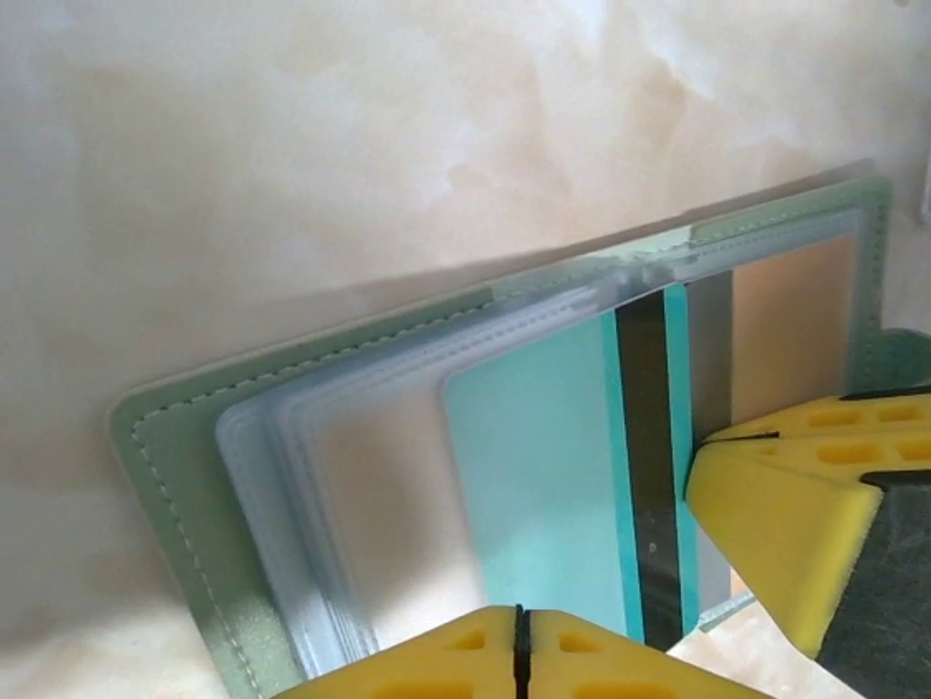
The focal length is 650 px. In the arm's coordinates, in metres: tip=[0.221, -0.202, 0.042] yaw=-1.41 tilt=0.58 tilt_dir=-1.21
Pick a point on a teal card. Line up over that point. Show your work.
Teal card: at (539, 481)
Spot straight below the gripper: (436, 546)
Gap right in the image ≈ 0.021 m
Gap up in the image ≈ 0.009 m
Image right, in the arm's axes = (cos(yaw), sin(yaw)) = (cos(-1.41), sin(-1.41)) = (0.160, -0.987)
Image up, in the arm's axes = (-sin(yaw), cos(yaw)) = (0.987, 0.160)
Move = gap right · image right + gap up · image up = 0.021 · (0.160, -0.987) + 0.009 · (0.987, 0.160) = (0.012, -0.019) m
New position = tip + move = (0.221, -0.202) + (0.012, -0.019) = (0.233, -0.221) m
Distance to move = √(0.012² + (-0.019)²) = 0.022 m
Lined up to begin with (within 0.02 m)? 0.022 ≥ 0.02, so no
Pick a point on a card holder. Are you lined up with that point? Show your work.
Card holder: at (184, 481)
Spot straight below the gripper: (436, 546)
Gap right in the image ≈ -0.038 m
Gap up in the image ≈ 0.022 m
Image right, in the arm's axes = (cos(yaw), sin(yaw)) = (cos(-1.41), sin(-1.41)) = (0.160, -0.987)
Image up, in the arm's axes = (-sin(yaw), cos(yaw)) = (0.987, 0.160)
Move = gap right · image right + gap up · image up = -0.038 · (0.160, -0.987) + 0.022 · (0.987, 0.160) = (0.016, 0.041) m
New position = tip + move = (0.221, -0.202) + (0.016, 0.041) = (0.237, -0.161) m
Distance to move = √(0.016² + 0.041²) = 0.044 m
Lined up (within 0.02 m)? 0.044 ≥ 0.02, so no
